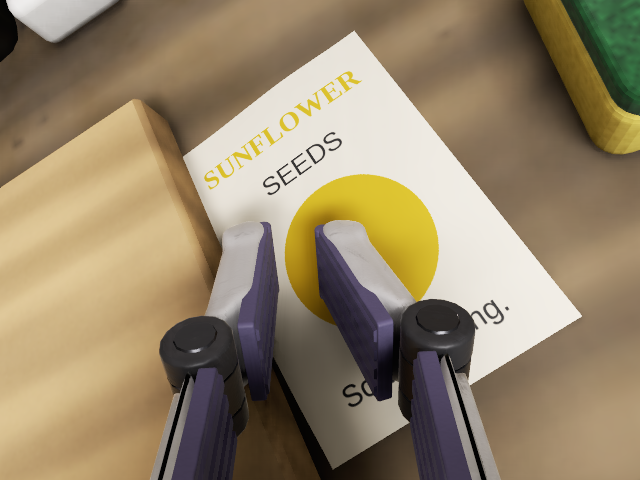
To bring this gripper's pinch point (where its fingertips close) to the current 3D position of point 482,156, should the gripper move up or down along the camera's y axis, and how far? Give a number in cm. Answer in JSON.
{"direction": "up", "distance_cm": 3.7}

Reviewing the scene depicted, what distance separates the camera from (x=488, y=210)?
14.6cm

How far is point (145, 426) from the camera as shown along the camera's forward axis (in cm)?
14.0

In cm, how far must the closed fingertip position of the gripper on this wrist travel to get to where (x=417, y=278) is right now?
3.3

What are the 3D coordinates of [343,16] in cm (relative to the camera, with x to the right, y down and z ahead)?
(0.8, -7.8, 17.6)

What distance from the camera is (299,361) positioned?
152 mm

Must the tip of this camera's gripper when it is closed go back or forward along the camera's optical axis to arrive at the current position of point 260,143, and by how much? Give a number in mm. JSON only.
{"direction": "forward", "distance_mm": 37}

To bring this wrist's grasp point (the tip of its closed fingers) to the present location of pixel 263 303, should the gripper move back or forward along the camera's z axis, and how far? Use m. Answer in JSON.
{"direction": "back", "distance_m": 0.020}

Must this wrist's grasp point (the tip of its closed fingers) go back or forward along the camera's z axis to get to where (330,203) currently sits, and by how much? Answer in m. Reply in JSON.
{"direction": "forward", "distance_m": 0.025}

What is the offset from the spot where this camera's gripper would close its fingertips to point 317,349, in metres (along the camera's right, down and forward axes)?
(0.002, 0.021, 0.015)

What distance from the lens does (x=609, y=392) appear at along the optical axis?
0.13 meters

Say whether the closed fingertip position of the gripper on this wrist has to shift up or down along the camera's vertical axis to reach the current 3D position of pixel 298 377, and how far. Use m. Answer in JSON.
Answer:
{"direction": "down", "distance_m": 0.030}

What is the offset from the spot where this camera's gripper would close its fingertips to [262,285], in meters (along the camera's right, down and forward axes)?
(-0.011, -0.001, -0.016)

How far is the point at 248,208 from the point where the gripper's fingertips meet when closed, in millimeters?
46

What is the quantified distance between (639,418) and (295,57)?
15.0cm

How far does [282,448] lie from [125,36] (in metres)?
0.17

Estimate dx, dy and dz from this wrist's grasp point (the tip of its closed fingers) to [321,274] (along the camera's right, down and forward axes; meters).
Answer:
(0.003, -0.002, 0.005)

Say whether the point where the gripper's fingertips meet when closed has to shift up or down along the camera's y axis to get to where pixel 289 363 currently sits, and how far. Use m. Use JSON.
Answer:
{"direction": "down", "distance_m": 0.026}

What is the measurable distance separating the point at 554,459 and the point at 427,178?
83 millimetres

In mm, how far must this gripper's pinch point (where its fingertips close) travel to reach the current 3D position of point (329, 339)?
24
